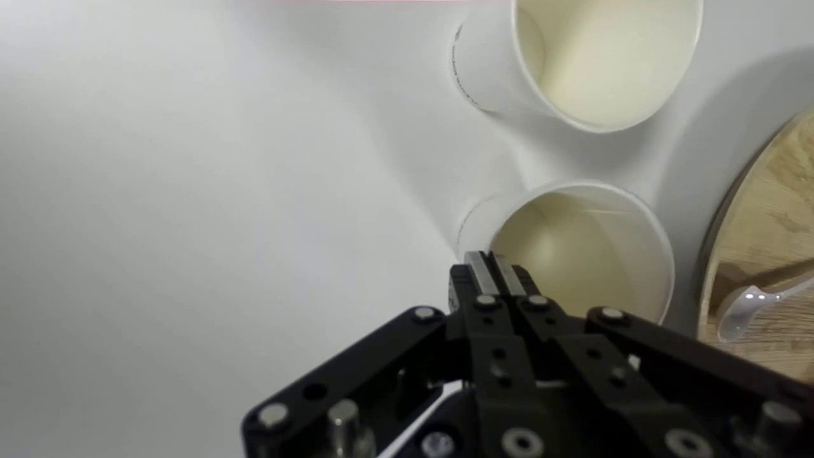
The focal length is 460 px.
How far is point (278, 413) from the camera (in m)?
0.09
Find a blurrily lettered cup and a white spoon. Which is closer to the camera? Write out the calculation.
Blurrily lettered cup: pixel (561, 62), depth: about 24.2 cm
White spoon: pixel (747, 299), depth: about 31.3 cm
Depths: 24.2 < 31.3
Closer to the camera: blurrily lettered cup
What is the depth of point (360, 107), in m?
0.24
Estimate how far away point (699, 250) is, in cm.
31.6
